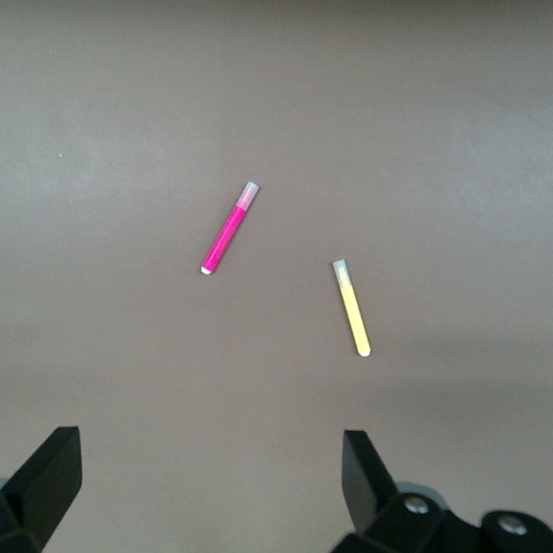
For the tool tip to get to the yellow pen at (341, 271), move it 13.9cm right, 2.0cm up and 42.0cm forward.
The approach-axis offset between the TCP and the magenta pen at (236, 216) is 42.9cm.
The lateral shift required before the jaws line up with the magenta pen at (236, 216) is 0.3cm right.
